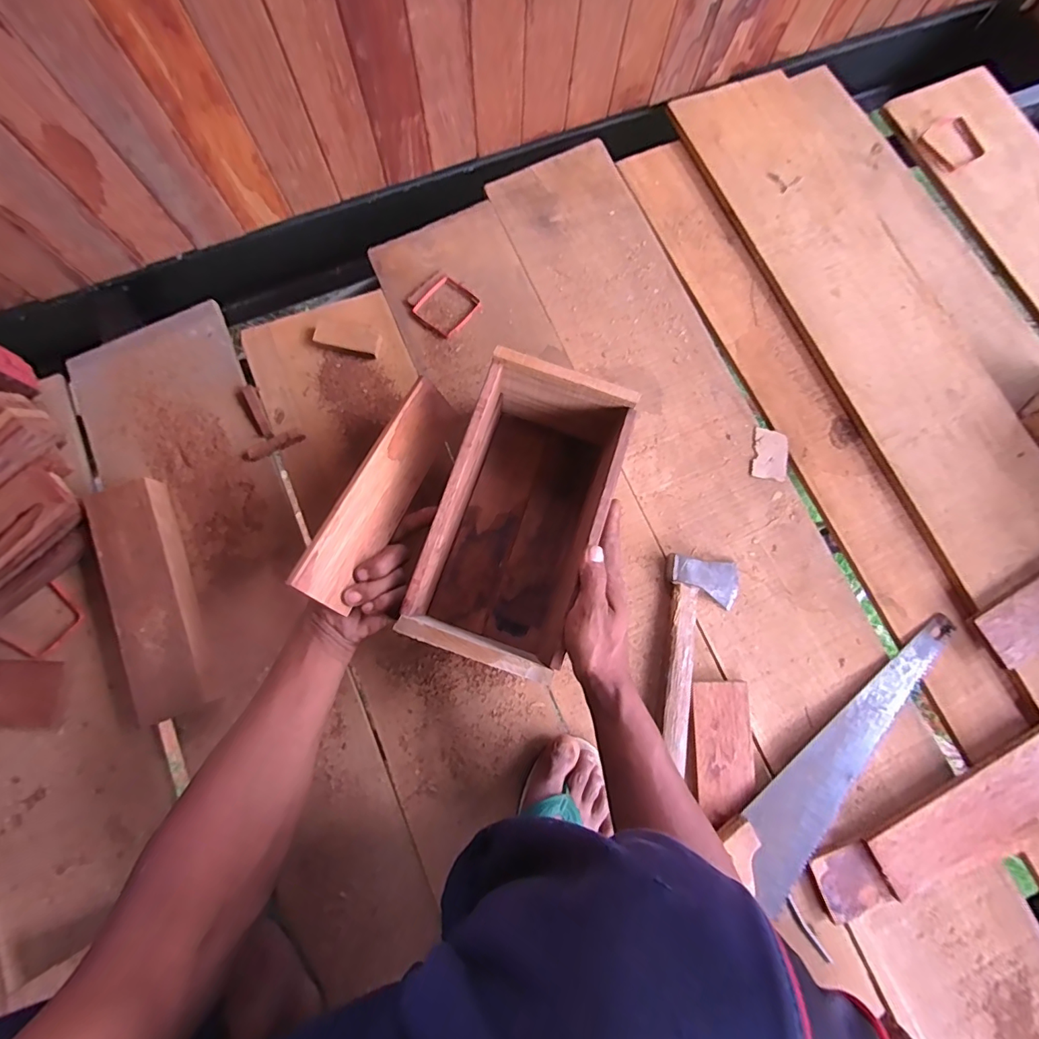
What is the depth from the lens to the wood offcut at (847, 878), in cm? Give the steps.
Opposite edges: (830, 851), (861, 915)
True size across the view ≈ 7.7 cm
Apparent size = √((861 - 830)² + (915 - 851)²) = 71 px
Focal length ≈ 480 px
Distance = focal length · true size / apparent size = 480 · 7.7 / 71 = 52.1 cm
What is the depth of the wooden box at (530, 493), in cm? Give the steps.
Opposite edges: (575, 371), (474, 662)
True size across the view ≈ 32.5 cm
Apparent size = √((575 - 474)² + (662 - 371)²) = 308 px
Distance = focal length · true size / apparent size = 480 · 32.5 / 308 = 50.6 cm
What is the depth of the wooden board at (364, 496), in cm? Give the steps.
Opposite edges: (439, 392), (313, 600)
True size across the view ≈ 24.6 cm
Apparent size = √((439 - 313)² + (600 - 392)²) = 243 px
Distance = focal length · true size / apparent size = 480 · 24.6 / 243 = 48.6 cm
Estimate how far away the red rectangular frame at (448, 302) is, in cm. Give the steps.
Opposite edges: (421, 286), (465, 324)
True size across the view ≈ 7.7 cm
Apparent size = √((465 - 421)² + (324 - 286)²) = 58 px
Distance = focal length · true size / apparent size = 480 · 7.7 / 58 = 63.7 cm
